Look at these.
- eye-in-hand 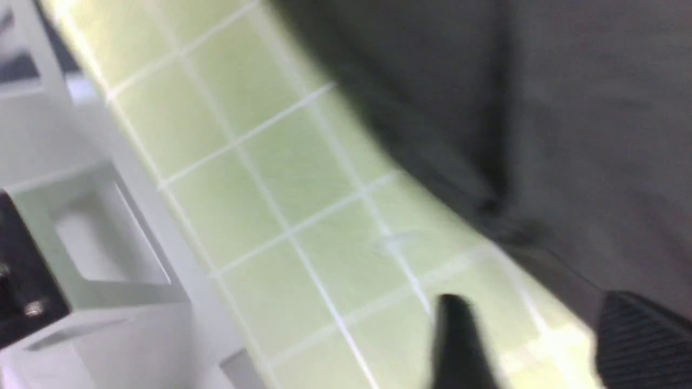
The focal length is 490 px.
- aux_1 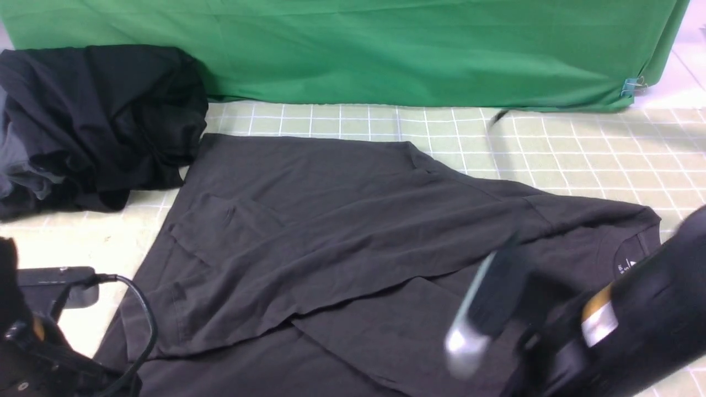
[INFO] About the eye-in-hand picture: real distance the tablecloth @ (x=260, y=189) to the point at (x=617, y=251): 15.7 centimetres
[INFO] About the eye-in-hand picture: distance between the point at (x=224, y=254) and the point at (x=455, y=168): 11.4 centimetres
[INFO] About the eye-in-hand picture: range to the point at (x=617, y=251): 20.4 centimetres
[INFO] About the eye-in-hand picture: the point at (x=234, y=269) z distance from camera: 23.2 centimetres
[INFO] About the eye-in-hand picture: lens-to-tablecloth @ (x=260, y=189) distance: 22.9 centimetres
